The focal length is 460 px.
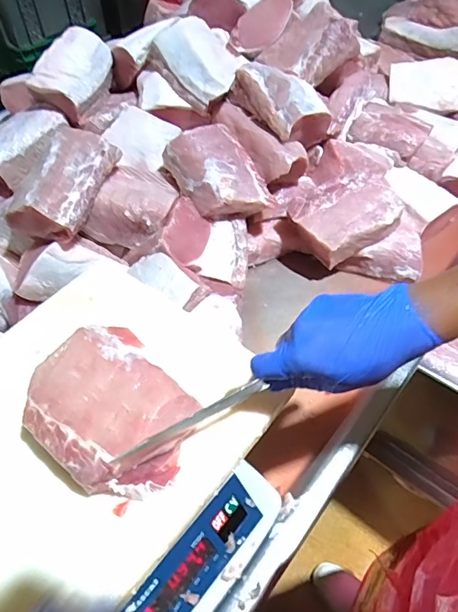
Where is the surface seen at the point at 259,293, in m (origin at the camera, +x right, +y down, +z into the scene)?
(0.053, -0.023, 0.802)

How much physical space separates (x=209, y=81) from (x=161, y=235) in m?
0.284

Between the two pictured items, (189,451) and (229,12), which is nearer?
(189,451)

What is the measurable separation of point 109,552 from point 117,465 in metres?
0.073

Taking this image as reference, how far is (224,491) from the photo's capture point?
1.584 ft

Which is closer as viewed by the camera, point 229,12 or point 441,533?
point 441,533

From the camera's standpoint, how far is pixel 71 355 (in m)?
0.442

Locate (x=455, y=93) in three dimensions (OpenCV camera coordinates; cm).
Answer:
(52.2, -49.0, 106.3)

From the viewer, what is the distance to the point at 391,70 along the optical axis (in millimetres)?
1081

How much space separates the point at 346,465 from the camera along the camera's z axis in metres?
0.578

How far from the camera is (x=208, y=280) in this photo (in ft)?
2.387

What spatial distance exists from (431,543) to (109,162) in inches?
25.06

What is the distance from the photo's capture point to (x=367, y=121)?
2.878ft

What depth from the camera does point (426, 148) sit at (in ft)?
3.063

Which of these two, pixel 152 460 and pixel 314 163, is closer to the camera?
pixel 152 460

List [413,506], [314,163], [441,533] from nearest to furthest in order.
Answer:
1. [441,533]
2. [314,163]
3. [413,506]

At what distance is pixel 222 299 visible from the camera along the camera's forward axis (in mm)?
703

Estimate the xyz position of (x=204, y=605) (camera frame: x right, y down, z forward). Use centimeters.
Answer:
(-2.5, 30.8, 47.4)

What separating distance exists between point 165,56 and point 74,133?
0.712 ft

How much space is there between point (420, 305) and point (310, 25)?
647 mm

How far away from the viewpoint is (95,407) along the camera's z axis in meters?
0.411

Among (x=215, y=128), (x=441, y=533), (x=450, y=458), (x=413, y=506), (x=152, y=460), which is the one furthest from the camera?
(x=413, y=506)

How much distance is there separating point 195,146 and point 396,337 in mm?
493
